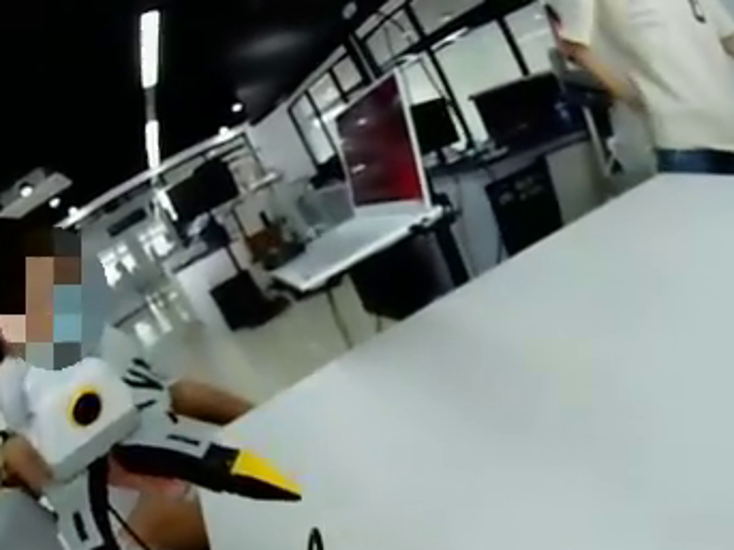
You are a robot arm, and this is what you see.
The camera's distance to the spot at pixel (559, 67) comes out to 2.1 m.
The camera's distance to the spot at pixel (379, 37) comes out to 3.7 m.
From the lens, the spot at pixel (450, 266) is about 0.8 m away.
The vector from the spot at pixel (450, 266) to the spot at pixel (531, 65) has a length of 2.8 m.
